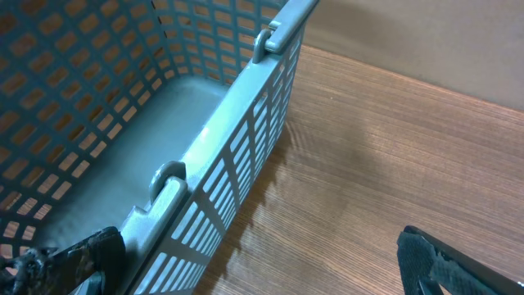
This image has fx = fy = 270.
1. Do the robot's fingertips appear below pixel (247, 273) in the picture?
no
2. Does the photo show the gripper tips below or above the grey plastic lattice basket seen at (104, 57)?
below
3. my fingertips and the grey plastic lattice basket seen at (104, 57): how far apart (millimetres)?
373 millimetres
